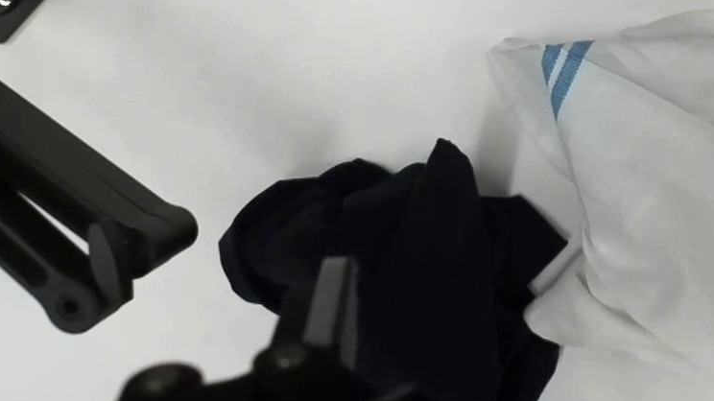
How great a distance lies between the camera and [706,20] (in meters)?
0.47

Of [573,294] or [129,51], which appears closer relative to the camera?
[573,294]

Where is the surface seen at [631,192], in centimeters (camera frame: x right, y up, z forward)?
(17.5, 0.5, 43.6)

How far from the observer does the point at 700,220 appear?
427 millimetres

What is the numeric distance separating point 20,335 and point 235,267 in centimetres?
26.1

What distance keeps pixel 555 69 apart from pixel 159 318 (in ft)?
1.24

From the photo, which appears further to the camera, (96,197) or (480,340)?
(480,340)

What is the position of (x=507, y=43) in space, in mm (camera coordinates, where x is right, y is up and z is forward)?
(108, 113, 500)

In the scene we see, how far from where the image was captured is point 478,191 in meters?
0.48

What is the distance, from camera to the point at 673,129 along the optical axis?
16.60 inches

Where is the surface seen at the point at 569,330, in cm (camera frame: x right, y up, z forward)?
(15.3, -9.4, 49.5)

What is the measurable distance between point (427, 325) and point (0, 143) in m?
0.26

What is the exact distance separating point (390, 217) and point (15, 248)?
9.00 inches

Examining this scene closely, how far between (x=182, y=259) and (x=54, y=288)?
0.909ft

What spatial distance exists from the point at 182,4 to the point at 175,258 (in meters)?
0.20

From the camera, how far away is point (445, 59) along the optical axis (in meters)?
0.52

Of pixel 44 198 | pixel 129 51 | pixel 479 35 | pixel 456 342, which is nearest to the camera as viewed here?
pixel 44 198

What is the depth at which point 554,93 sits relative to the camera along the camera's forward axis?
448mm

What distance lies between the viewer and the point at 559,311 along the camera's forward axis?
49.7 centimetres

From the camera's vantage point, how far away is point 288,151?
1.829 ft

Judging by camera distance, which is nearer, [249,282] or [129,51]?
[249,282]

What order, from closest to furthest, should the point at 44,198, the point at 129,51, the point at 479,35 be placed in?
the point at 44,198 < the point at 479,35 < the point at 129,51

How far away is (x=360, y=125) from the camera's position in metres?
0.54
